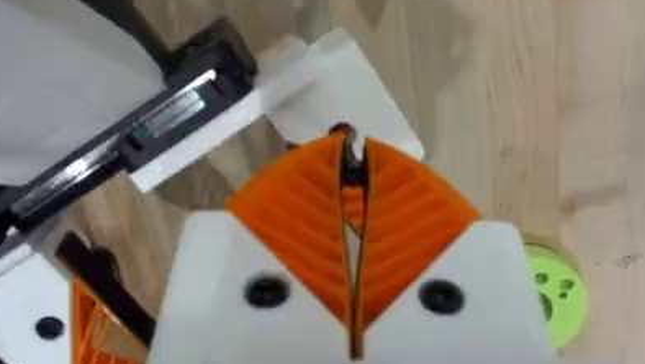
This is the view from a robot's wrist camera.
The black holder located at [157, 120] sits 18.7 cm from the camera.
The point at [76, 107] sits 16.1 cm from the camera.
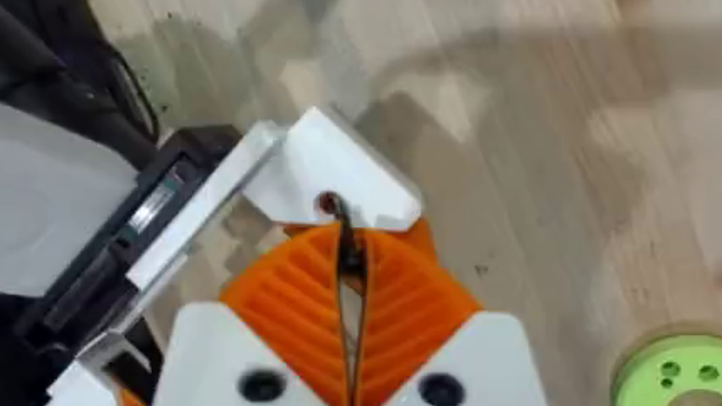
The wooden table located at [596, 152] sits 36.0 cm from the camera.
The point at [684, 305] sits 37.0 cm from the camera.
